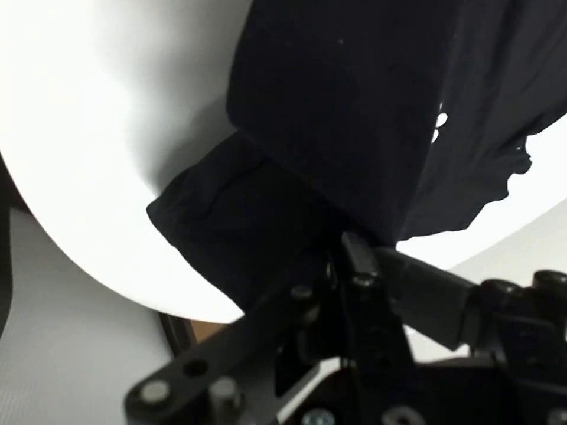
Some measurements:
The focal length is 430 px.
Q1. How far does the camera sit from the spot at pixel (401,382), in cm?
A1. The depth is 8.1 cm.

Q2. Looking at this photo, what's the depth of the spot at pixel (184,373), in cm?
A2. Roughly 9.1 cm.

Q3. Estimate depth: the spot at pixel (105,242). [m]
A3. Its depth is about 0.413 m.

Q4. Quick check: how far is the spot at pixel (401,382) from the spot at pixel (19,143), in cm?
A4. About 31.3 cm.

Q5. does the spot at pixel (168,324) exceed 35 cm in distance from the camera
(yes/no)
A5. yes

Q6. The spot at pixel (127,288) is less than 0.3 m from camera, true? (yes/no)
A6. no

